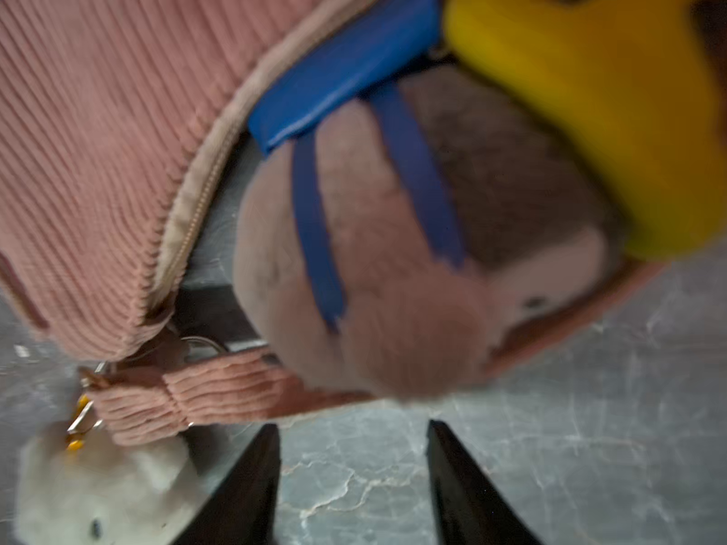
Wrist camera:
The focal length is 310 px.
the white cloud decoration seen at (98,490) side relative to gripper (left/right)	left
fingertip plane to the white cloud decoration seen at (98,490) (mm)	7
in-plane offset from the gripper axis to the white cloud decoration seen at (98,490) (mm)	left by 99, then down by 38
